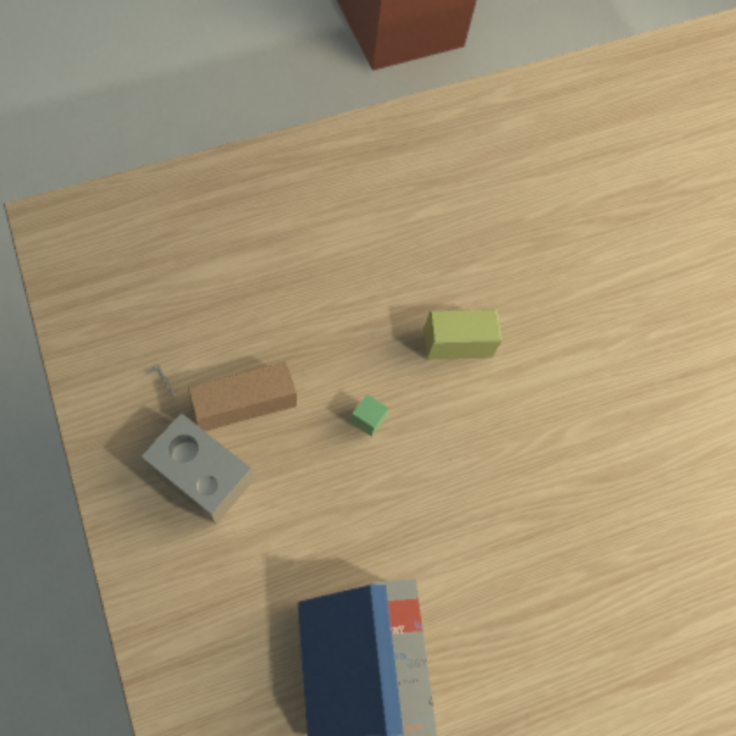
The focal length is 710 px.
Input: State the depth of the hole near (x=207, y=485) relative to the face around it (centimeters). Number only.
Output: 0.7
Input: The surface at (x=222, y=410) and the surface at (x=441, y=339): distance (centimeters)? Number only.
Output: 21.4
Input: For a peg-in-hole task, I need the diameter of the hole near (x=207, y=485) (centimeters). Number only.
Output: 1.8
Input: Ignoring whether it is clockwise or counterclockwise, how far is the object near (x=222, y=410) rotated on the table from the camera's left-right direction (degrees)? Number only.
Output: 19
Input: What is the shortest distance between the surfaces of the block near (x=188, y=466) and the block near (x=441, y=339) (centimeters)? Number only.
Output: 20.7
